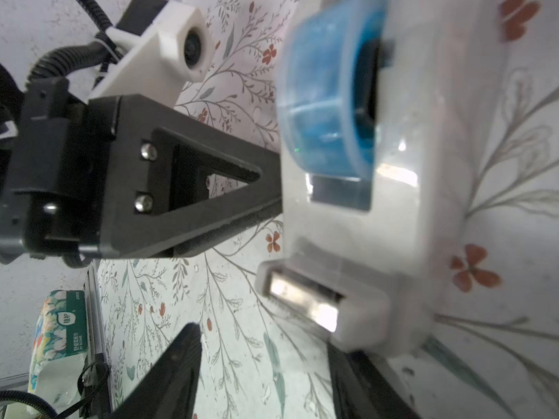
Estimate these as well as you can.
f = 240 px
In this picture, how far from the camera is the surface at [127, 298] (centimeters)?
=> 28cm.
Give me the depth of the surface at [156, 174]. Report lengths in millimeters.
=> 99mm.
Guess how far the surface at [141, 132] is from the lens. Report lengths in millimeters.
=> 96mm.
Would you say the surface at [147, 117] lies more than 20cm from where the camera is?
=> No.
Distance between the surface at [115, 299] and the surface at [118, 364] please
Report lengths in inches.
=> 3in.
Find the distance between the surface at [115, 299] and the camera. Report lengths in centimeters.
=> 31cm.
